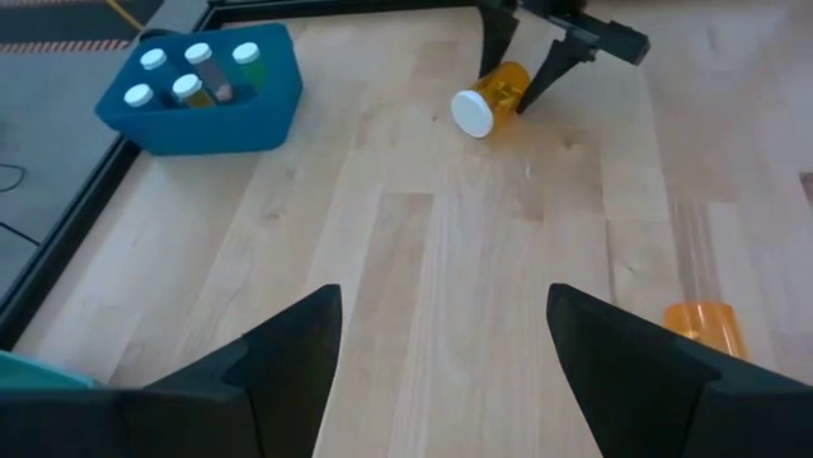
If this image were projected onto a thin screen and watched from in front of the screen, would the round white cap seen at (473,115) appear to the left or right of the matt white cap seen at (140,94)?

right

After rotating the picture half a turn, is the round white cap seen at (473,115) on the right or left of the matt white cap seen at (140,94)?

left

